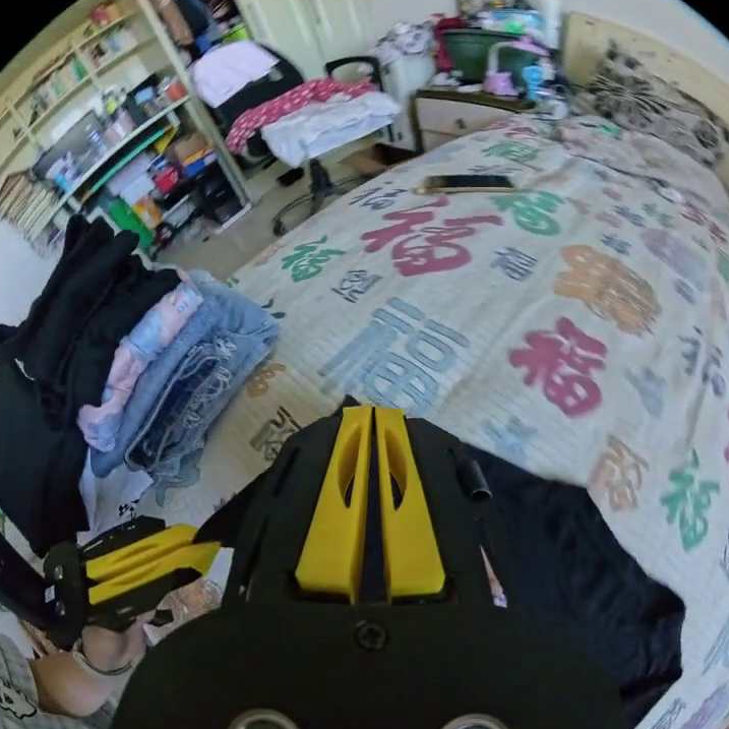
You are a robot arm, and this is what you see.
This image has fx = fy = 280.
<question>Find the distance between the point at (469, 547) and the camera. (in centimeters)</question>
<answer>5.6</answer>
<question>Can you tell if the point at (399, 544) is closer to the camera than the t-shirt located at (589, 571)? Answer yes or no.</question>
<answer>Yes</answer>
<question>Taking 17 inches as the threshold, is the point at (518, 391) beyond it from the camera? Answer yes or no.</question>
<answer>No</answer>
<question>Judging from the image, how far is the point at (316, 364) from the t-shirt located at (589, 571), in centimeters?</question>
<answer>38.2</answer>
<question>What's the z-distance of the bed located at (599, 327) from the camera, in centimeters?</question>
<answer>29.6</answer>
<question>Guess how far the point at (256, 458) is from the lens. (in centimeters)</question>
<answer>31.2</answer>
